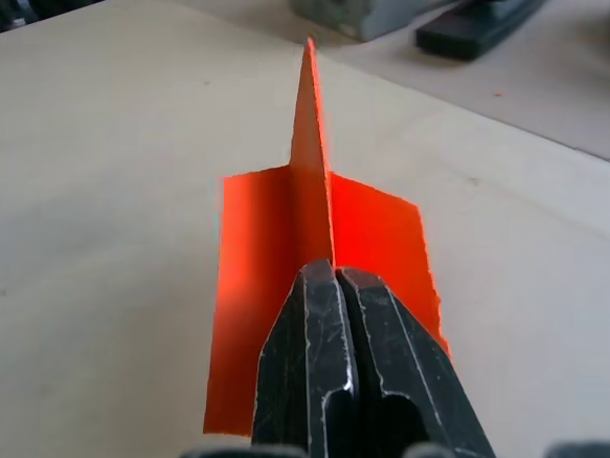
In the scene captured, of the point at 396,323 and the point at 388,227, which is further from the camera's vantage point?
the point at 388,227

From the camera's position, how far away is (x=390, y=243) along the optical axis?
14.1 centimetres

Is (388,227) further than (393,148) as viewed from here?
No

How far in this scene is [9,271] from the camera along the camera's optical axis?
0.702 ft

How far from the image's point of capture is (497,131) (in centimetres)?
24.7

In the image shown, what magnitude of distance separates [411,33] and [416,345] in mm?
361

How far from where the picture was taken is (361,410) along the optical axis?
60 mm

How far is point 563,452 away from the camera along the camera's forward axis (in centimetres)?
4.6

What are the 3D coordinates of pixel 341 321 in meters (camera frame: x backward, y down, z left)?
(-0.070, 0.016, -0.006)

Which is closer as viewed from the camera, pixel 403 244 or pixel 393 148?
pixel 403 244

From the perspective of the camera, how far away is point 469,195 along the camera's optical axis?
0.692 feet

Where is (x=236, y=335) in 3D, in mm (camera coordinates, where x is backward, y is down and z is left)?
(-122, 32, 20)

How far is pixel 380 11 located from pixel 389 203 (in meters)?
0.256

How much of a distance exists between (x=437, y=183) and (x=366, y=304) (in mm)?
163

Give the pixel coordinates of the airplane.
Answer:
[318,223]

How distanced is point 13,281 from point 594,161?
0.315 m

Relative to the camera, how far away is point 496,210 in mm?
202

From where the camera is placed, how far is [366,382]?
0.200 ft
